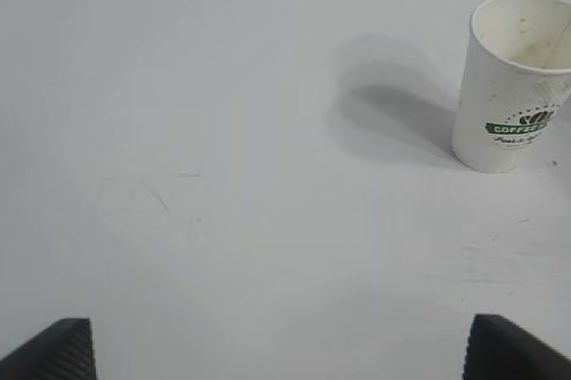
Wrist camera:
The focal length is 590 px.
1. Range to the cup?
It's 38.6 centimeters away.
2. the cup broader than 12 centimeters
Write 1 for yes and 0 for no.
0
